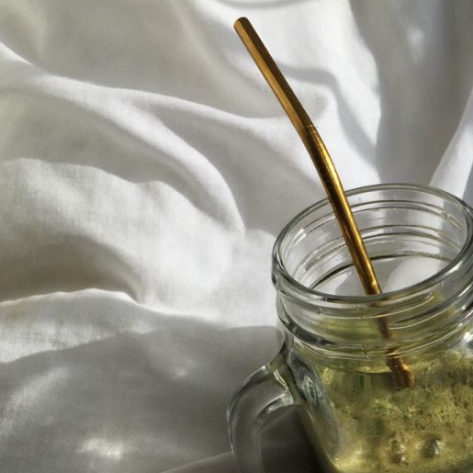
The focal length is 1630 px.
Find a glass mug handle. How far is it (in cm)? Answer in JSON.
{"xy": [251, 448], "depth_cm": 57.3}
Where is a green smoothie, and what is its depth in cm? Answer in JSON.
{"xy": [421, 459], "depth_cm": 54.7}
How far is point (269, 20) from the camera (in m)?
0.615
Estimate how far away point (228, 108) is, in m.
0.616
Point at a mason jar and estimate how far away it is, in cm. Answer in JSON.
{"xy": [394, 387], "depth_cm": 54.2}
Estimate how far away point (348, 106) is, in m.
0.620
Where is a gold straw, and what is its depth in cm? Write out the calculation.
Pixel: (324, 177)
Edges: (245, 18), (411, 382)
Span in pixels = sqrt((411 - 245)^2 + (382 - 18)^2) = 400 px
Real span ≈ 13.0 cm
Distance from the camera = focal length * real span / span in pixels = 1630 * 13.0 / 400 = 53.0 cm
